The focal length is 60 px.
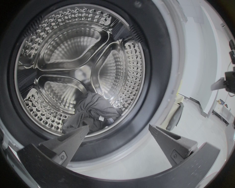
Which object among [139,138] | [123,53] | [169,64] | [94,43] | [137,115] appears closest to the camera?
[169,64]

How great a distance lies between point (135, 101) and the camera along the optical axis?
0.631 ft

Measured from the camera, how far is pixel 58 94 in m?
0.257

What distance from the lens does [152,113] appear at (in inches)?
5.43

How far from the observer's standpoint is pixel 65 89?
0.879ft

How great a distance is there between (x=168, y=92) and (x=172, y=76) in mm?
37

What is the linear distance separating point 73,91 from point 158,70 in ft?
1.202

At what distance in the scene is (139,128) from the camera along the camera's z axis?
0.148 meters

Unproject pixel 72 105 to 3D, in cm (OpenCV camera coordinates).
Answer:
(-25.2, 6.4, 31.1)

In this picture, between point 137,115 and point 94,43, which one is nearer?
point 137,115

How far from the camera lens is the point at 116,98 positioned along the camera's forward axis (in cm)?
40.2

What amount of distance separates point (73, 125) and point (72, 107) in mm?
219

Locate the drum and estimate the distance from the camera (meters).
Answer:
[73,48], 0.215 meters

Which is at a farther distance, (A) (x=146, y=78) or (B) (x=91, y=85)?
(B) (x=91, y=85)

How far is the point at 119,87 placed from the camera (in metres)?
0.402

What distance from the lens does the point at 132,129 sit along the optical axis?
6.26 inches

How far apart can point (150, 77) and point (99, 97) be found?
248mm

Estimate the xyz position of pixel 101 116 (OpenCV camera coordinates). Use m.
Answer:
(-0.073, 0.102, 0.270)
